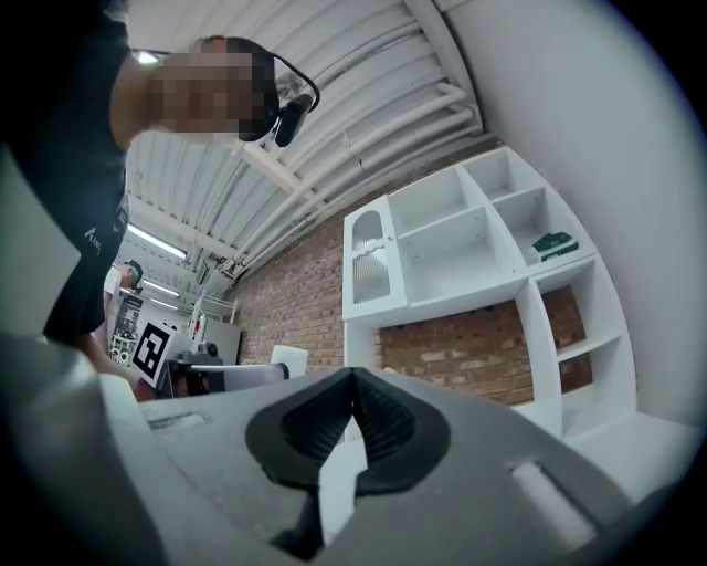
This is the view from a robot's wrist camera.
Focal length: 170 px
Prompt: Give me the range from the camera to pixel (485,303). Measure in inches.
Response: 23.4 in

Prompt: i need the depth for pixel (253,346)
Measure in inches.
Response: 71.8 in

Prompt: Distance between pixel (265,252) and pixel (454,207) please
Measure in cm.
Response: 230.8 cm

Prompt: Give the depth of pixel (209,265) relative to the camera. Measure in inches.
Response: 105.4 in

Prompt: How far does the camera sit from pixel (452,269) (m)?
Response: 0.769 m

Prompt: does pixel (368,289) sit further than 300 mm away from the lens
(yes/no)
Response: Yes

